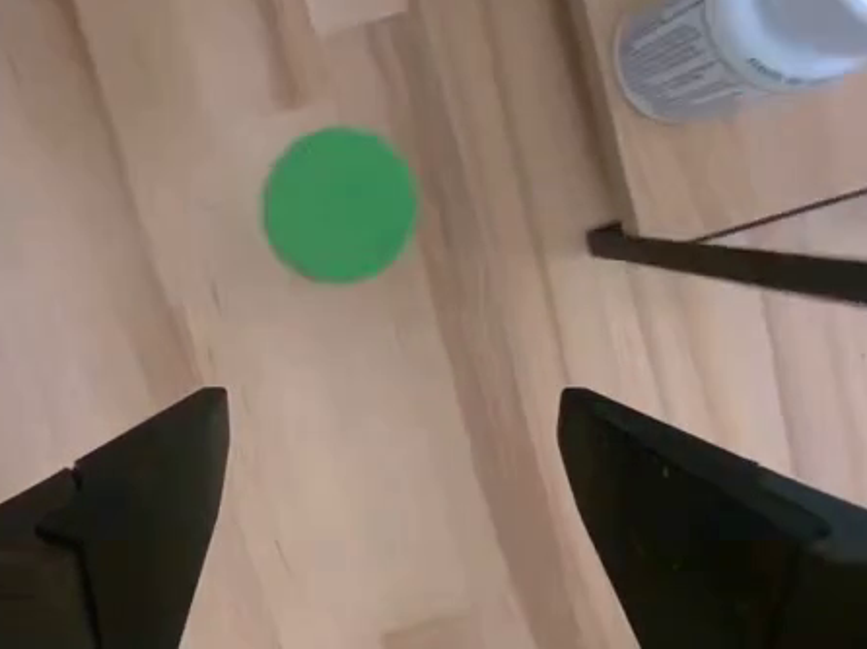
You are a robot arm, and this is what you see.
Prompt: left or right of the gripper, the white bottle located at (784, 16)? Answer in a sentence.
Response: Measured against the claw, the white bottle located at (784, 16) lies right.

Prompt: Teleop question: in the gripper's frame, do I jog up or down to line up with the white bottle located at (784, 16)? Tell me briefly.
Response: Move up.

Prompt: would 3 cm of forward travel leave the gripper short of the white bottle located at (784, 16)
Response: Yes.

